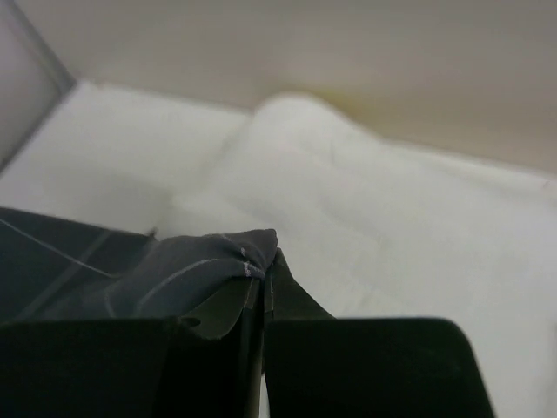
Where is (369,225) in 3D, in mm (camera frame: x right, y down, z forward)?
(121, 19, 466)

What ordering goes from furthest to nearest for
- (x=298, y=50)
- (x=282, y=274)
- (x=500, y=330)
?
(x=298, y=50) > (x=500, y=330) > (x=282, y=274)

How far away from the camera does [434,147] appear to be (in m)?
0.585

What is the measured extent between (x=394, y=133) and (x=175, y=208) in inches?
15.17

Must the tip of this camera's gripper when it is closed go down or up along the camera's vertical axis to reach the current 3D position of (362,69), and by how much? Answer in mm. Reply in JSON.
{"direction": "up", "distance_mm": 230}

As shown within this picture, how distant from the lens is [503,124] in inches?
19.52

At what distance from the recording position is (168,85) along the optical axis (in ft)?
2.355

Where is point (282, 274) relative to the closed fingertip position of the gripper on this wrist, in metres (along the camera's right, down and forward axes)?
(0.006, 0.001, -0.040)

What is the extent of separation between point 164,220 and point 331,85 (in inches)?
13.31

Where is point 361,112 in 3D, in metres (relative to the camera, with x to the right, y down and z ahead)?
(0.138, -0.167, 0.581)

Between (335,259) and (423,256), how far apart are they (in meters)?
0.111

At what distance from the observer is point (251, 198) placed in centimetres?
50.9

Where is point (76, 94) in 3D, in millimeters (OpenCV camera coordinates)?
(-510, -292, 851)

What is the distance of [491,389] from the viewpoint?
1.142 ft

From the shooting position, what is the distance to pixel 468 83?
18.21 inches

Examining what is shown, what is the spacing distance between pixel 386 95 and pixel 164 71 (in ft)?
1.428

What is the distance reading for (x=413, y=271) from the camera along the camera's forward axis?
0.426 m

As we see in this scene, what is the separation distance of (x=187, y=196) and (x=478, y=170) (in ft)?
1.559

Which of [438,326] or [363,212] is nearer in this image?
[438,326]

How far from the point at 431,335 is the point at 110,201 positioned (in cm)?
71.6

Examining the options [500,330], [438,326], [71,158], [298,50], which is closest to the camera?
[438,326]

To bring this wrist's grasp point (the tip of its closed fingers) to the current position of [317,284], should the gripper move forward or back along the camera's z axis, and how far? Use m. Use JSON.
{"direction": "forward", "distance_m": 0.286}

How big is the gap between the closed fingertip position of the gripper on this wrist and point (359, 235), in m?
0.332

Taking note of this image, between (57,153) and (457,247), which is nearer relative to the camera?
(457,247)

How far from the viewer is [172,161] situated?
69.4cm

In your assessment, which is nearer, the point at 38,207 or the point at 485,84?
the point at 485,84

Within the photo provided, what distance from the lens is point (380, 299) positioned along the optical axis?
0.414 metres
